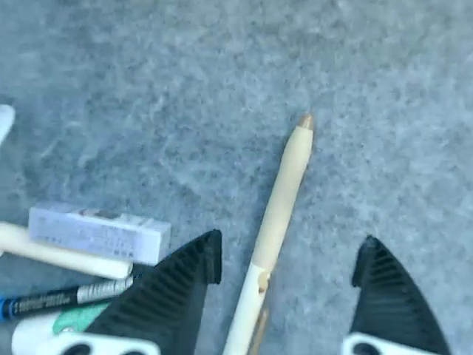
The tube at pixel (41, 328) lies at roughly 159 millimetres from the camera.
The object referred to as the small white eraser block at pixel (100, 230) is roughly 63 millimetres long.
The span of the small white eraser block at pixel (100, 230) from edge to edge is 20 millimetres.
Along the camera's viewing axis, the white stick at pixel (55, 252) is 154 millimetres out.
